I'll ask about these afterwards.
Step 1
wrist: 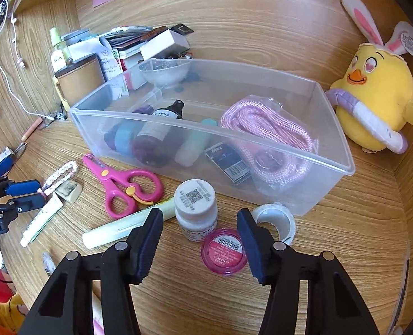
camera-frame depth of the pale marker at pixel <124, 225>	12.4cm
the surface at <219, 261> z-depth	11.0cm
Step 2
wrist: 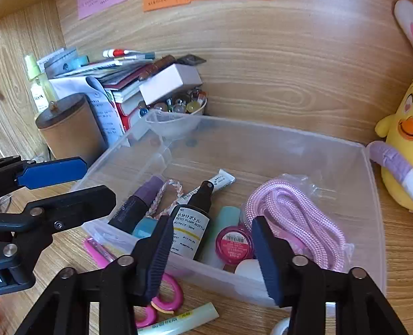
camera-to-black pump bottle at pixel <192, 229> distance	16.4cm
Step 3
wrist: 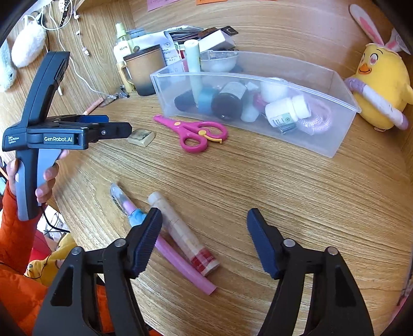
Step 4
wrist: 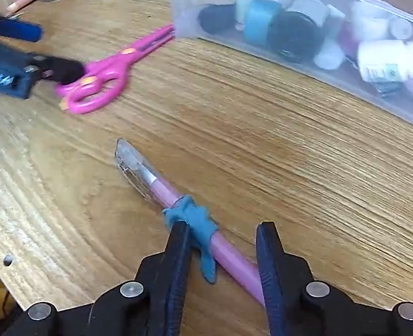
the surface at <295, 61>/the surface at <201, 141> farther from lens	The surface at <295, 61>
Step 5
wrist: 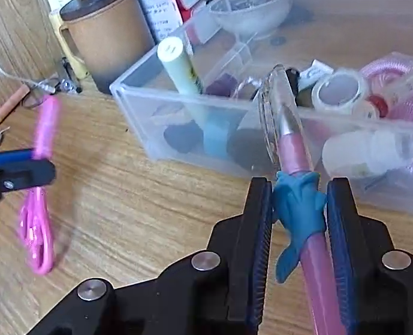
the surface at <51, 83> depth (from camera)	51.7cm
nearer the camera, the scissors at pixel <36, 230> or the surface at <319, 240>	The surface at <319, 240>
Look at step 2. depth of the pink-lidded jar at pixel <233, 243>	16.4cm
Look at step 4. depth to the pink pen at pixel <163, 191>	14.4cm
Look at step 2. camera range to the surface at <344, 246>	14.0cm
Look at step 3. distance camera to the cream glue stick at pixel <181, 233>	11.2cm
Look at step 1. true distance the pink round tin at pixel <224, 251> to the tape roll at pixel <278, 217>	4.8cm
